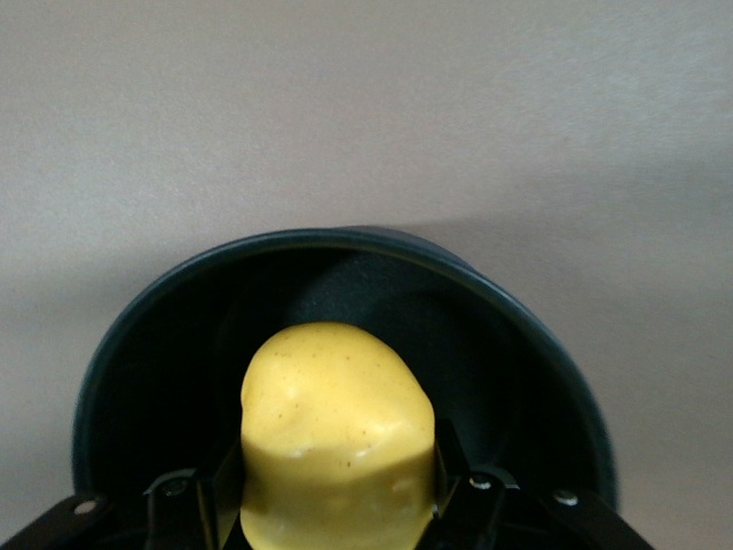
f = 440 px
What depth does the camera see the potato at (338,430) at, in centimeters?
I'd estimate 13.8cm.
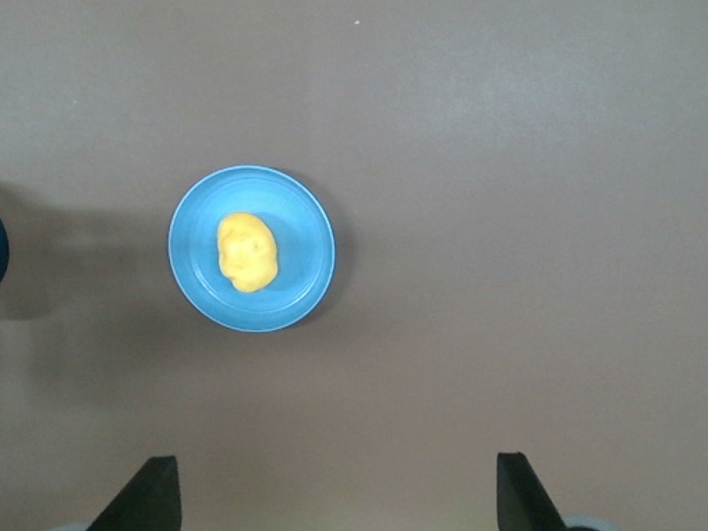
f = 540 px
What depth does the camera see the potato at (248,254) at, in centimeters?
I'd estimate 60.1cm.
